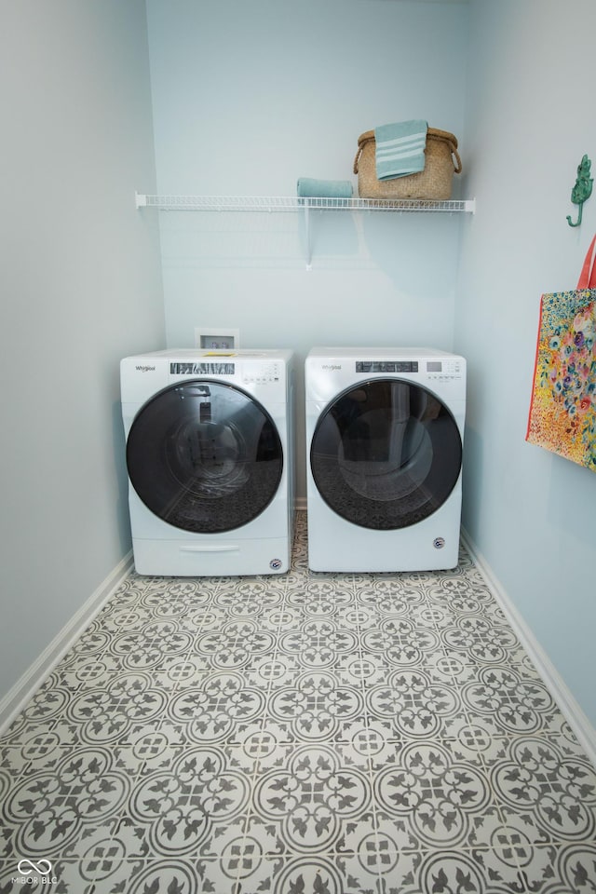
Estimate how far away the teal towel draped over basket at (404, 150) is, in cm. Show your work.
Opposite edges: (401, 122), (401, 178)
True span ≈ 21.2 cm
Span in the image = 178 − 122 = 56 px
Focal length ≈ 450 px
Distance = focal length × true span ÷ span in the image = 450 × 21.2 ÷ 56 = 170.4 cm
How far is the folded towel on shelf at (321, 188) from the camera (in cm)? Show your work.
Opposite edges: (296, 188), (353, 189)
True span ≈ 23.6 cm
Span in the image = √((353 − 296)² + (189 − 188)²) = 57 px
Distance = focal length × true span ÷ span in the image = 450 × 23.6 ÷ 57 = 186.3 cm
